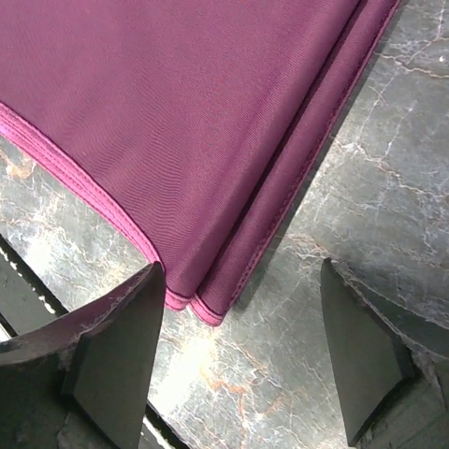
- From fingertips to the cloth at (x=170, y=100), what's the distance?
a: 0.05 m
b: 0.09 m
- b
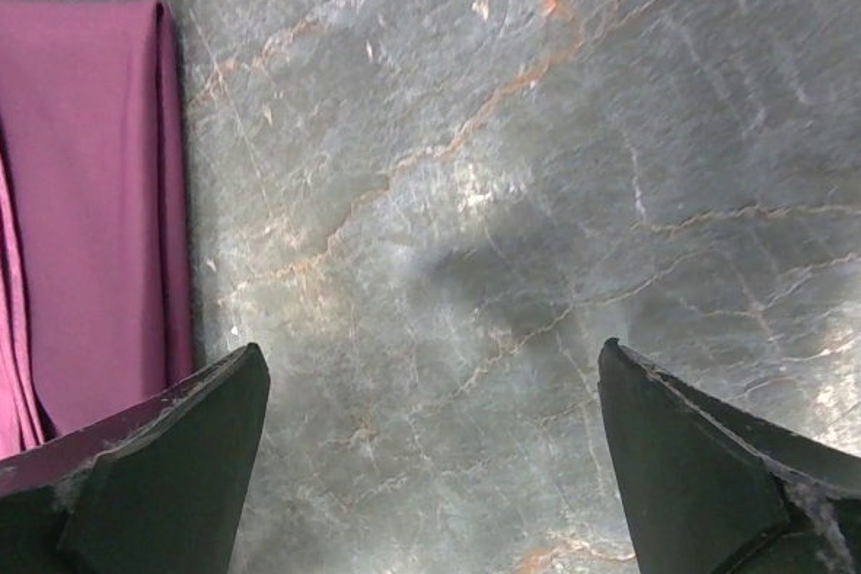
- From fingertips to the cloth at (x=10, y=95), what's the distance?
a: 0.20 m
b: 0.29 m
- a
